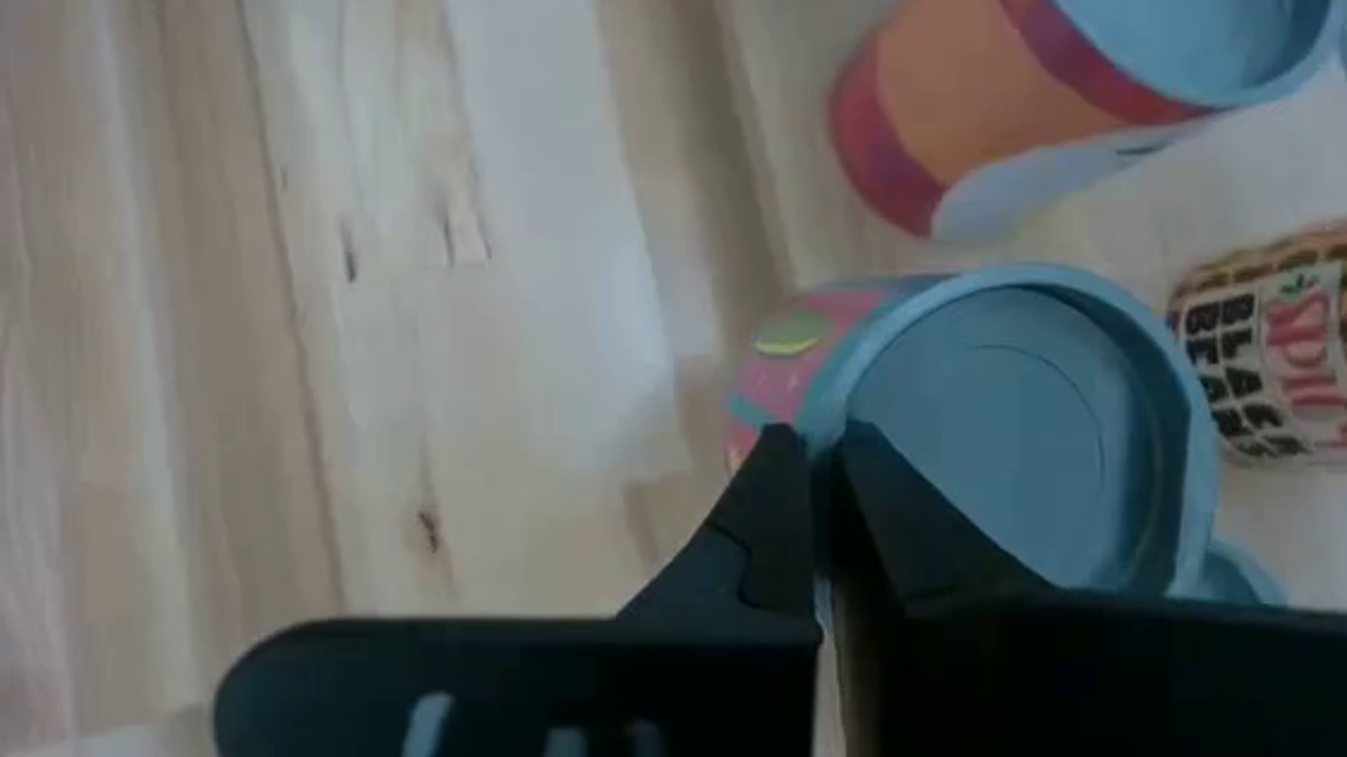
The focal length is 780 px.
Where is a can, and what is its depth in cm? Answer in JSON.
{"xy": [1321, 322], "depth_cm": 17.2}
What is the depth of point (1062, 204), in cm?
21.4
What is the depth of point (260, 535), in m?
0.196
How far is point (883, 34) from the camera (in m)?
0.176
